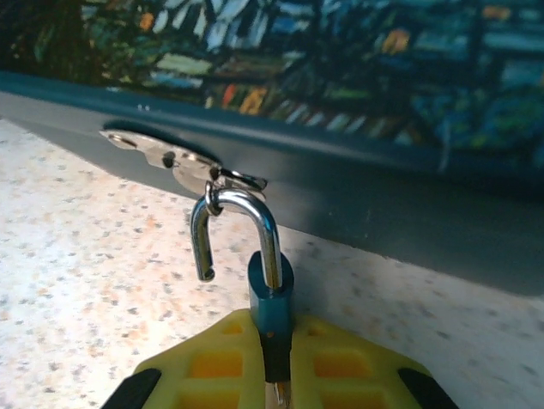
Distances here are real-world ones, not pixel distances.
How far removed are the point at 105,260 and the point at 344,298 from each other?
9.1 cm

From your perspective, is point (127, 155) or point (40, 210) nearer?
point (127, 155)

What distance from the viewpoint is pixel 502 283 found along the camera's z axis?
0.084 meters

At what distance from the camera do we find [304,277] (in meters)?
0.107

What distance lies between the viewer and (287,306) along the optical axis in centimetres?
7.7

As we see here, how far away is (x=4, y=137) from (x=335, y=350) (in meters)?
0.190

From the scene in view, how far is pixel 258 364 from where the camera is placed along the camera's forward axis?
65 millimetres

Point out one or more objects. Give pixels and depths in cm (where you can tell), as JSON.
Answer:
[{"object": "small metal hasp", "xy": [174, 160], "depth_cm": 6.7}, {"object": "silver shackle", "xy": [243, 222], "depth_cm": 11.9}, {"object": "key", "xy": [276, 396]}, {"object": "padlock", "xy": [270, 295], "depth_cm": 7.6}]

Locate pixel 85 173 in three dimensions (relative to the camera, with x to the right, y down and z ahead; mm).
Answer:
(-82, -14, 147)

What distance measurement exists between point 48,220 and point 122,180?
0.127 feet

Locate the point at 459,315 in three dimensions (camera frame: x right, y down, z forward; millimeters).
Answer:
(52, 31, 92)

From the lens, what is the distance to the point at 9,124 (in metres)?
0.171

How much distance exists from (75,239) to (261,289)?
99 mm

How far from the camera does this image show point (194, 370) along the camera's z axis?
6.9cm

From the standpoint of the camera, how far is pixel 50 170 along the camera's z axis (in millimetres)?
153

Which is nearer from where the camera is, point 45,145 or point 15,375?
point 15,375

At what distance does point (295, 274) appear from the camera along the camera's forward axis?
0.353 ft

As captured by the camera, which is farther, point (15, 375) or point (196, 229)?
point (15, 375)
